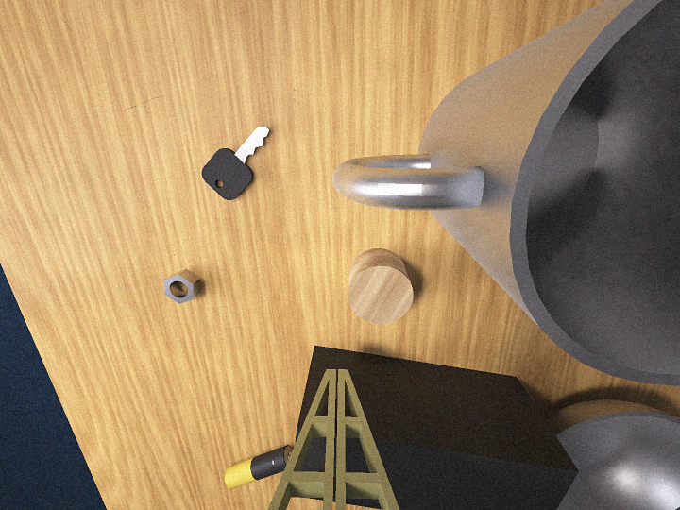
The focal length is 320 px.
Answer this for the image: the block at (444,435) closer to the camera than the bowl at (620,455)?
Yes.
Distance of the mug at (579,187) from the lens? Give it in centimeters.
15.1
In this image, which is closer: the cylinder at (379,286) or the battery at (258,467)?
cylinder
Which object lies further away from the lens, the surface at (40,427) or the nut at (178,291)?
surface at (40,427)
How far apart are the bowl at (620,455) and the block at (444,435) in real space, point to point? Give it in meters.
0.152
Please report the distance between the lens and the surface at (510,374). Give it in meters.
0.194
